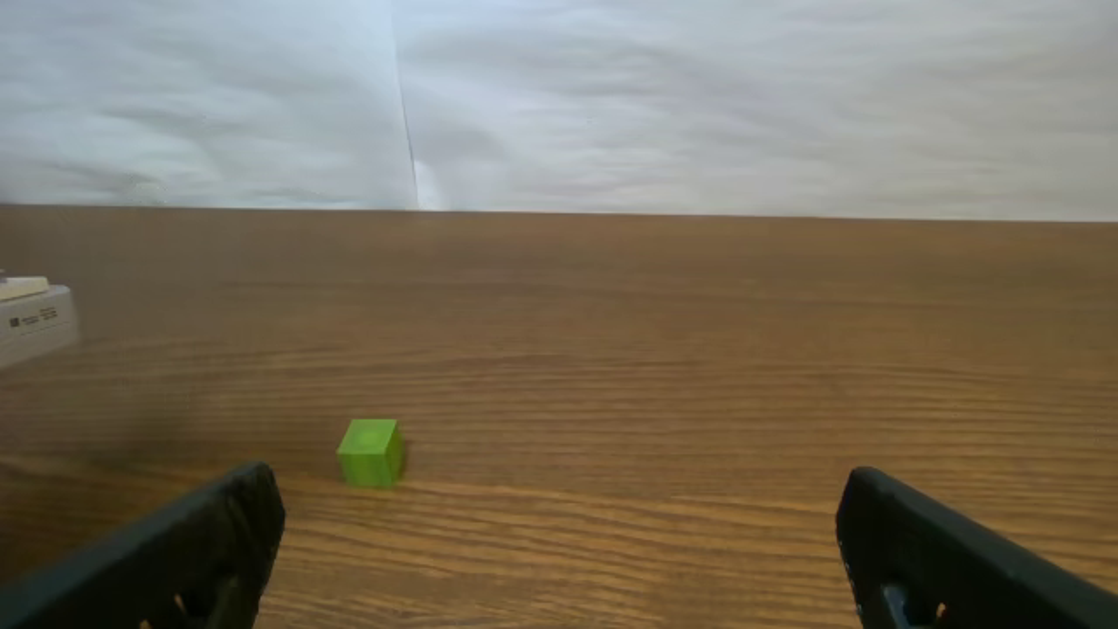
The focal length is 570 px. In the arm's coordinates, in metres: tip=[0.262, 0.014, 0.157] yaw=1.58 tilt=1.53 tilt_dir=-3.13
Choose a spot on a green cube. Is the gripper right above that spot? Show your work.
Green cube: at (371, 451)
Going straight down, the gripper lands: below the image
Offset right in the image: about -0.107 m
Offset up in the image: about 0.154 m
Image right, in the arm's axes = (cos(yaw), sin(yaw)) = (cos(1.58), sin(1.58)) = (-0.009, 1.000)
Image up, in the arm's axes = (-sin(yaw), cos(yaw)) = (-1.000, -0.009)
Move = offset right * image right + offset up * image up = -0.107 * (-0.009, 1.000) + 0.154 * (-1.000, -0.009) = (-0.153, -0.108) m
Target = tip + move = (0.262, 0.014) + (-0.153, -0.108) = (0.109, -0.094) m
Distance to move = sqrt((-0.153)^2 + (-0.108)^2) = 0.187 m
Lined up (within 0.02 m)? 0.187 >= 0.02, so no
